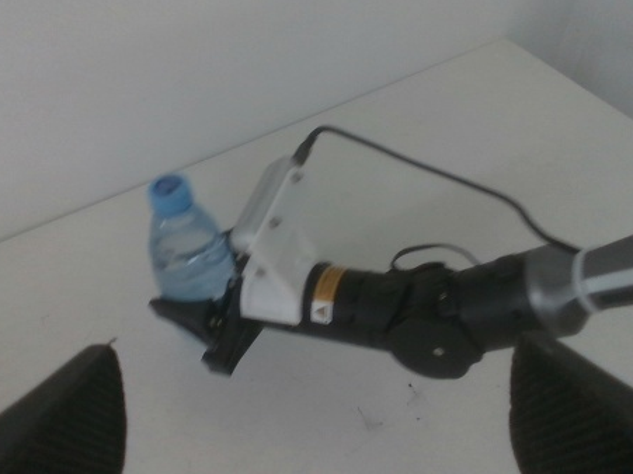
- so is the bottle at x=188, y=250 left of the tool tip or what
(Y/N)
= Y
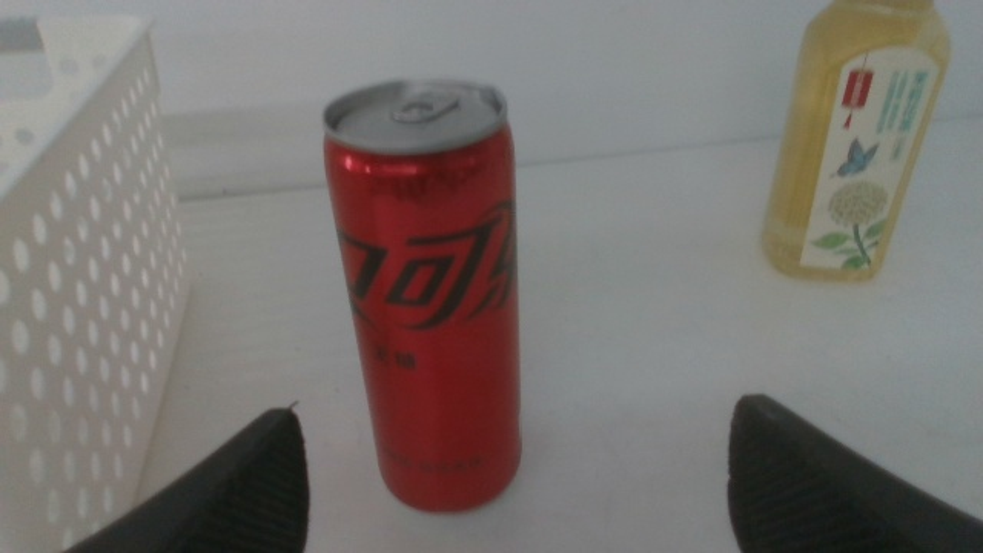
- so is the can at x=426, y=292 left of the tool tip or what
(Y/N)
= Y
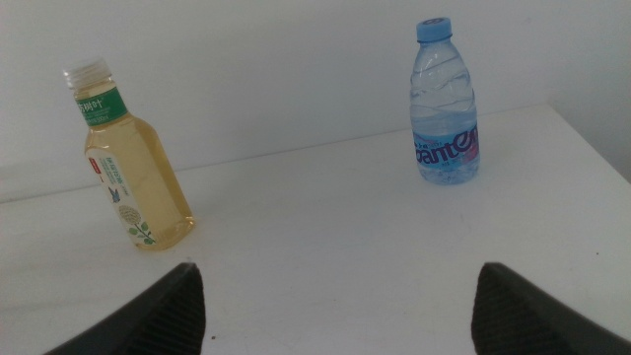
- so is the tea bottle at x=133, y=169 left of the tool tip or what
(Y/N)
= Y
